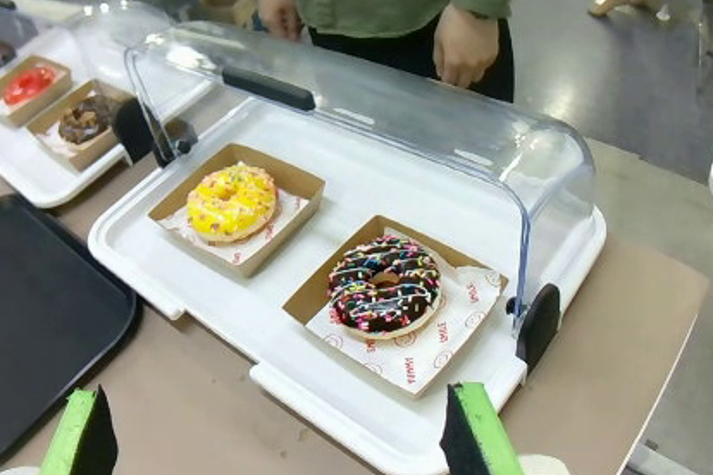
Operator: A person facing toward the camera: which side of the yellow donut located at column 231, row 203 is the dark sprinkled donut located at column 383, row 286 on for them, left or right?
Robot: left
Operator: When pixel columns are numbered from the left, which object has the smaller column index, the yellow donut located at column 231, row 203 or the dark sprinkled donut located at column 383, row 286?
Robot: the yellow donut
